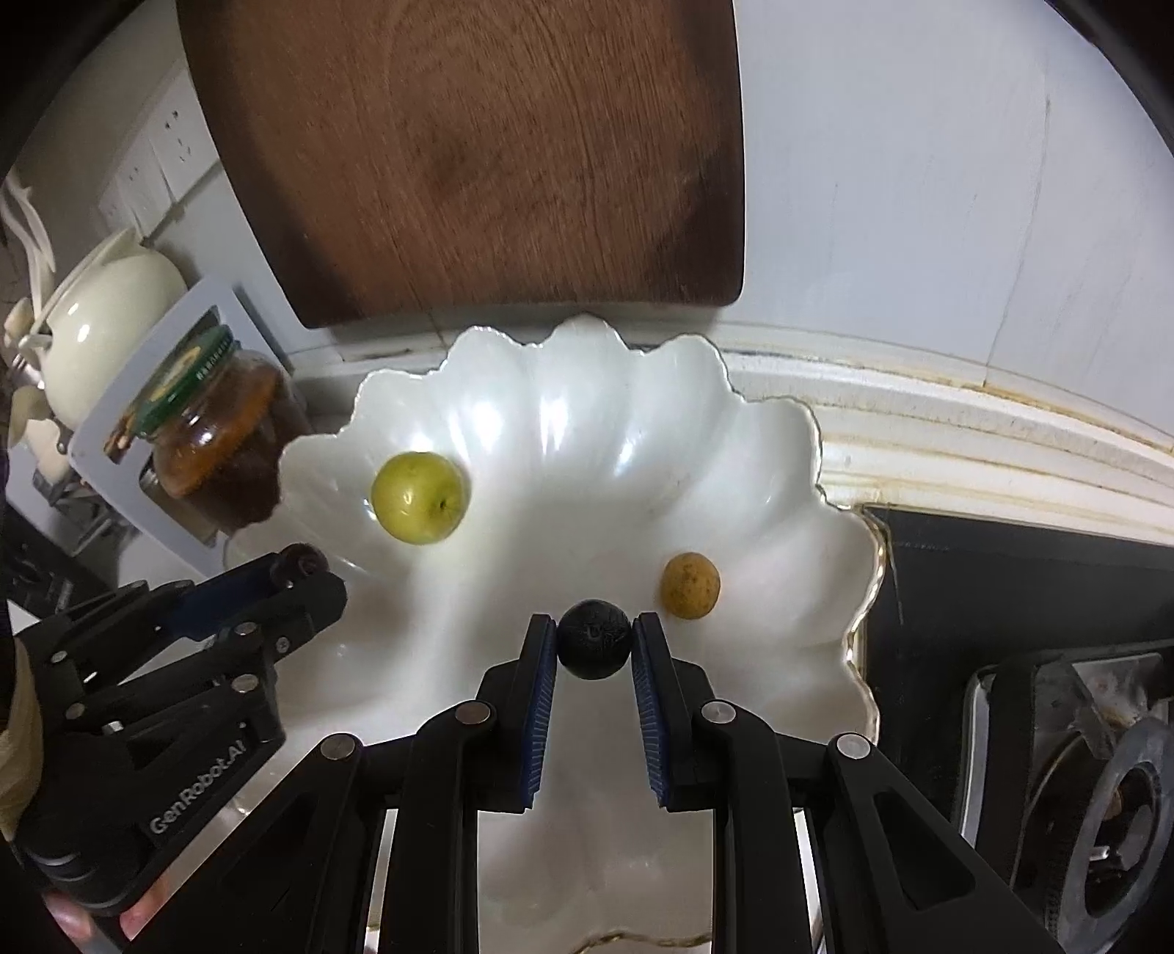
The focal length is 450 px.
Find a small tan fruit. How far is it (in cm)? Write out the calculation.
Pixel: (690, 584)
Endpoints: (683, 618), (697, 553)
Size in pixels = √((697 − 683)² + (618 − 553)²) = 66 px
Physical size ≈ 2.7 cm
Depth = focal length × physical size ÷ size in pixels = 450 × 2.7 ÷ 66 = 18.4 cm
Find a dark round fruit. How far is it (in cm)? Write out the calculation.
Pixel: (593, 641)
Endpoints: (594, 599), (594, 679)
Size in pixels = 679 − 599 = 80 px
Physical size ≈ 2.2 cm
Depth = focal length × physical size ÷ size in pixels = 450 × 2.2 ÷ 80 = 12.4 cm
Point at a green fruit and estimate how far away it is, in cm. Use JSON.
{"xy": [417, 492], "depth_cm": 20.4}
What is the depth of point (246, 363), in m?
0.187
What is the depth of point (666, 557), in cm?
20.5
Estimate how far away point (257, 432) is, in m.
0.189
